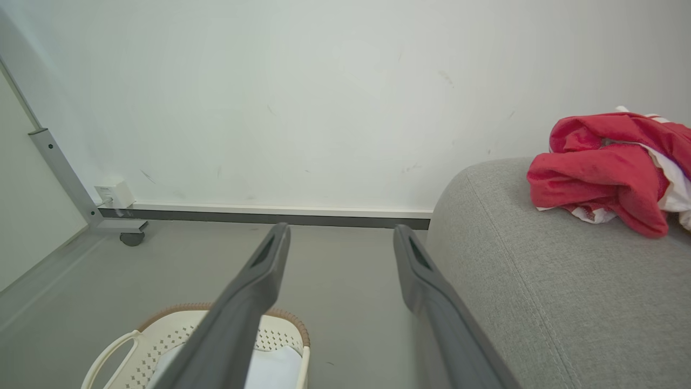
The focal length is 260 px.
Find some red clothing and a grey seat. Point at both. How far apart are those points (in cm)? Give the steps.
Red clothing: at (591, 176), depth ≈ 23.8 cm
Grey seat: at (572, 287), depth ≈ 22.0 cm
Difference in the image plane ≈ 10.5 cm
Depth difference = 23.8 - 22.0 = 1.8 cm
Straight-line distance = sqrt(difference in the image plane^2 + depth difference^2) = sqrt(10.5^2 + 1.8^2) = 10.7 cm
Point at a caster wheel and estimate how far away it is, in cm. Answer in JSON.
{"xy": [130, 239], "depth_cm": 81.5}
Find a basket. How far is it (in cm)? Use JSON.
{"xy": [162, 334], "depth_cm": 44.6}
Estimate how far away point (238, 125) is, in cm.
70.3
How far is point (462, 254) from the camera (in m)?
0.345
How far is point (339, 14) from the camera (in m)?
0.534
